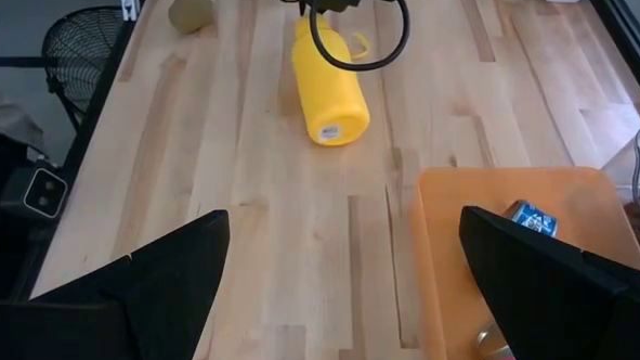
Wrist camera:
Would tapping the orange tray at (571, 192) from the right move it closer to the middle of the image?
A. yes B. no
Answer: A. yes
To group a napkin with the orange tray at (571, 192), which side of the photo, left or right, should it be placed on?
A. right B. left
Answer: A. right
